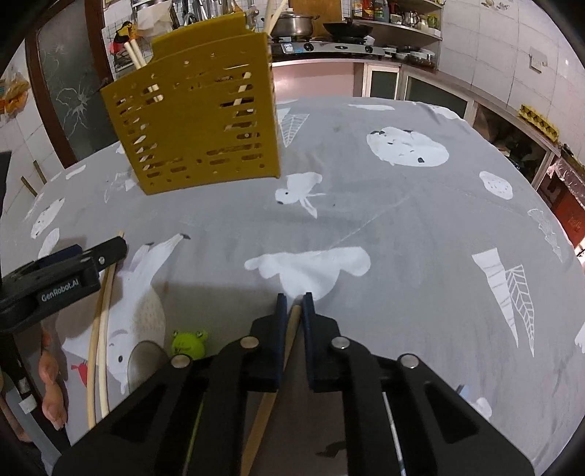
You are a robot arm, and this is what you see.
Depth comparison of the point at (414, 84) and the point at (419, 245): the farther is the point at (414, 84).
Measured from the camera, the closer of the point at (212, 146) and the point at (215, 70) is the point at (215, 70).
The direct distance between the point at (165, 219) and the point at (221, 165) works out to seven centimetres.
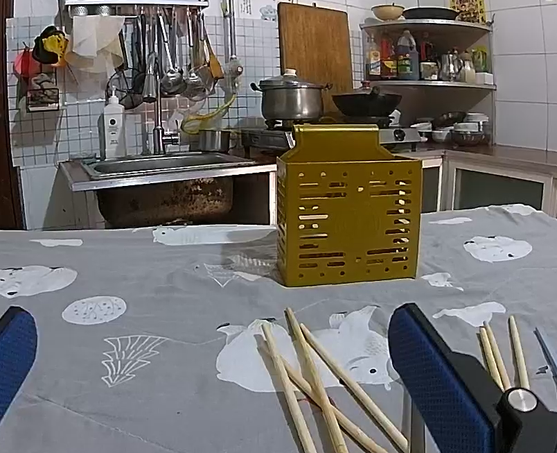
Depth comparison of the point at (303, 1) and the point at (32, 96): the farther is the point at (303, 1).
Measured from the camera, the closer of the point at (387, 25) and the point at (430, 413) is the point at (430, 413).
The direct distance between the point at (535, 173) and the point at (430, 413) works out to one hundred sixty-eight centimetres.
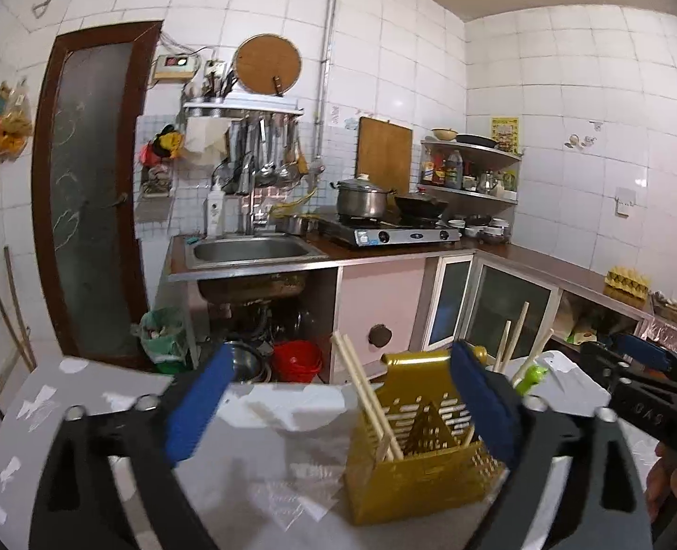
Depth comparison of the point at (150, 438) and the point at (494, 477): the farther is the point at (494, 477).
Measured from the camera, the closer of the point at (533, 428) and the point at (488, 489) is the point at (533, 428).
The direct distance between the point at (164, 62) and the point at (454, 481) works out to one hundred sixty-four centimetres.
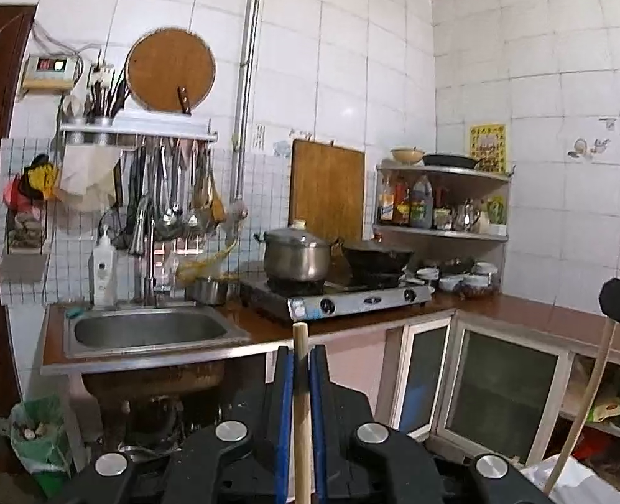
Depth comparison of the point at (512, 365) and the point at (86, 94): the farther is the point at (512, 365).
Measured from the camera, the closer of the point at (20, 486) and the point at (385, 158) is the point at (20, 486).
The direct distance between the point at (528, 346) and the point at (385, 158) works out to one hundred twenty-five centimetres.
